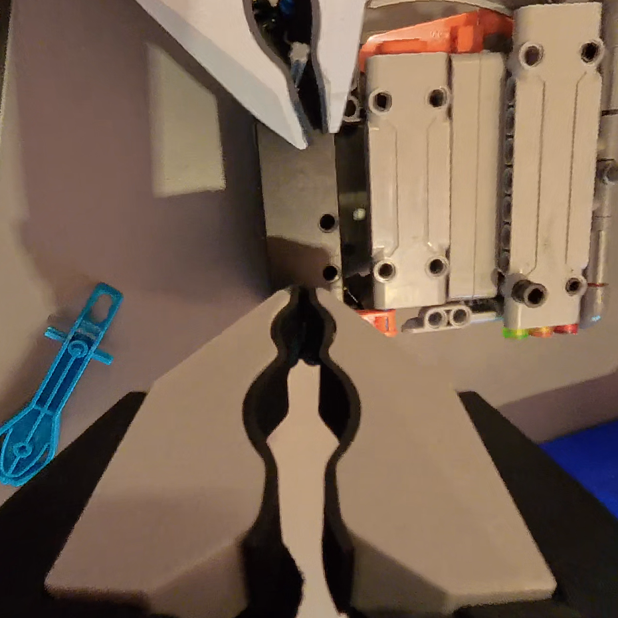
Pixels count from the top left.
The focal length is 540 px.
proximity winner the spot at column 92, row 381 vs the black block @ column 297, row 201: the black block @ column 297, row 201
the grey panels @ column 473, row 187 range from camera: 0.163 m
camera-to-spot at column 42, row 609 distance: 0.059 m
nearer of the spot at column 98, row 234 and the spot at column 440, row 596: the spot at column 440, row 596
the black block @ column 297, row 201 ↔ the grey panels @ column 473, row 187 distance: 0.053 m
